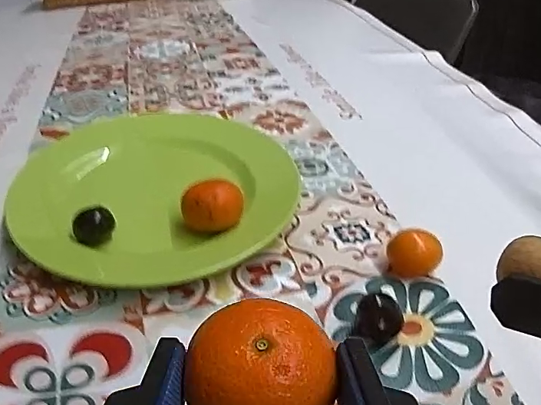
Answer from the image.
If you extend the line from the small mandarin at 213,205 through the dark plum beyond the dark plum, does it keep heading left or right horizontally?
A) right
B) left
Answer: B
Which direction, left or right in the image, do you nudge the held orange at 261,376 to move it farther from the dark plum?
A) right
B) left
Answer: A
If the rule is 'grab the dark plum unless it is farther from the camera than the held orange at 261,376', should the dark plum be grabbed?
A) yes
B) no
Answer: B
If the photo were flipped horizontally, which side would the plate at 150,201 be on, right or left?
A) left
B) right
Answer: B
